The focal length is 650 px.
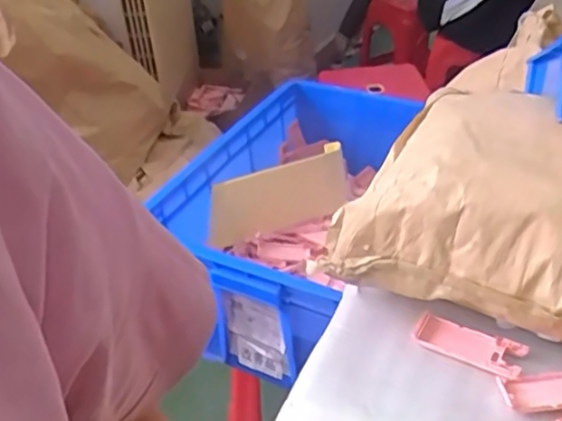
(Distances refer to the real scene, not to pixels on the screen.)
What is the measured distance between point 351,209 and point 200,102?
67.92 inches

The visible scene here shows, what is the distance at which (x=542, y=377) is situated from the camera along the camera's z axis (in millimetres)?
601

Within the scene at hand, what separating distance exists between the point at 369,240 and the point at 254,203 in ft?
1.76

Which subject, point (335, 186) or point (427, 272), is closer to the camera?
point (427, 272)

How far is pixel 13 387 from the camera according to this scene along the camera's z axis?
0.703 ft

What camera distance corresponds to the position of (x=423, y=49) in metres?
2.18

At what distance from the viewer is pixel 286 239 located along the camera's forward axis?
3.632ft

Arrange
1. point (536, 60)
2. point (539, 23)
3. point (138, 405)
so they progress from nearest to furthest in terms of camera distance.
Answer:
1. point (138, 405)
2. point (536, 60)
3. point (539, 23)

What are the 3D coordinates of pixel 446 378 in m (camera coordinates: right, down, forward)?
(0.157, 0.159, 0.617)

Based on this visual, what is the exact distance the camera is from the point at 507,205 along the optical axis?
0.59 metres

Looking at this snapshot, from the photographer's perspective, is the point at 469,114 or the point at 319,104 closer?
the point at 469,114

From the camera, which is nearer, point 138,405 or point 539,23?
point 138,405

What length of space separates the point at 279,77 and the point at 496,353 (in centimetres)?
179.6

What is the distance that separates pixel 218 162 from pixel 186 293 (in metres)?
0.79

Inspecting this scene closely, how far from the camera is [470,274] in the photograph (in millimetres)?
598

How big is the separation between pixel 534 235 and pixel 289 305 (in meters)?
0.36

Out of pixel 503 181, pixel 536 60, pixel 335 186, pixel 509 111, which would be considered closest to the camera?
pixel 503 181

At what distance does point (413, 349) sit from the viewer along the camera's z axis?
2.126 ft

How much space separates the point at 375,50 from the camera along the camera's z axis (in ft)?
8.21

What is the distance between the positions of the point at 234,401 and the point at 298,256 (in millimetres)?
352

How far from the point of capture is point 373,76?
1.96m

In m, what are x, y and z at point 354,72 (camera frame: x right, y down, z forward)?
(0.239, -0.448, 2.094)

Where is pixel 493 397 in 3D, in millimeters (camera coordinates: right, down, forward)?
(194, 170, 593)
